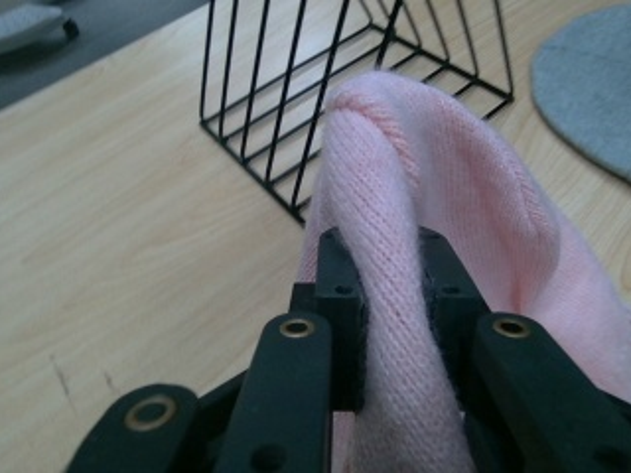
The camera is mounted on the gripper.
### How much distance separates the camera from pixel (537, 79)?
Seen from the camera, pixel (537, 79) lies at a depth of 32.4 cm.

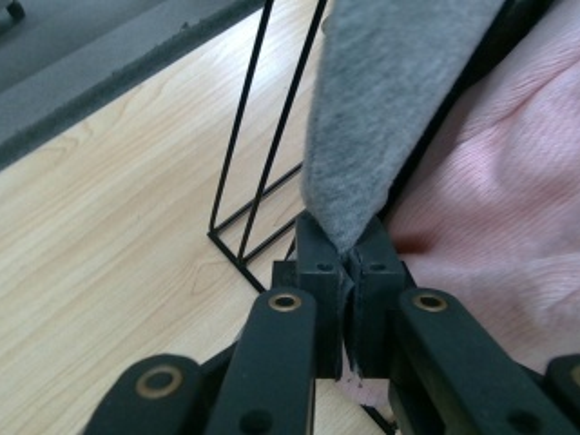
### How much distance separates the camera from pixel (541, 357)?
Seen from the camera, pixel (541, 357) lies at a depth of 9.8 cm.

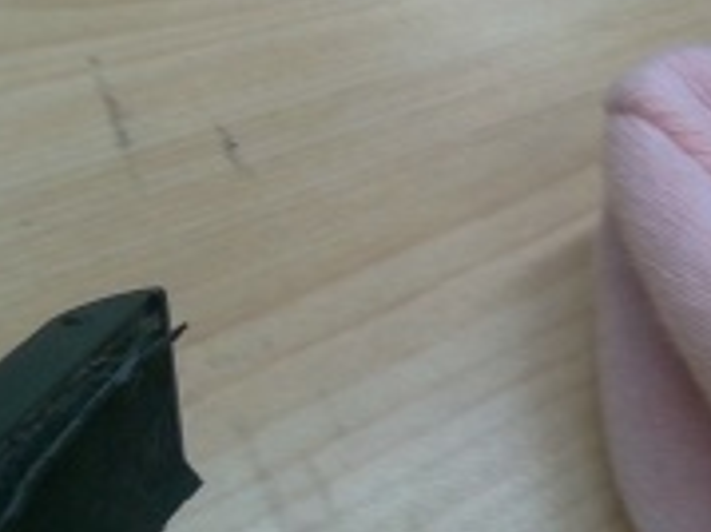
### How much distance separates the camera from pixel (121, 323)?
Seen from the camera, pixel (121, 323) lies at a depth of 8.8 cm.

